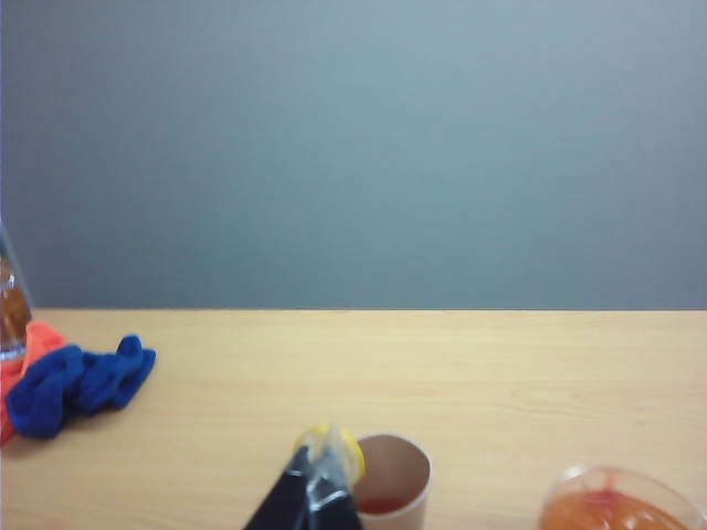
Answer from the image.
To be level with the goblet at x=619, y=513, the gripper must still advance 6.9 cm.
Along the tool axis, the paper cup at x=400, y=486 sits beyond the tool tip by 19.5 cm.
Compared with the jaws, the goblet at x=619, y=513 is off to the right.
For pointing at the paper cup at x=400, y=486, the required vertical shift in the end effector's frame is down.
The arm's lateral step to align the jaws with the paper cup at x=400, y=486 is 3.6 cm right.
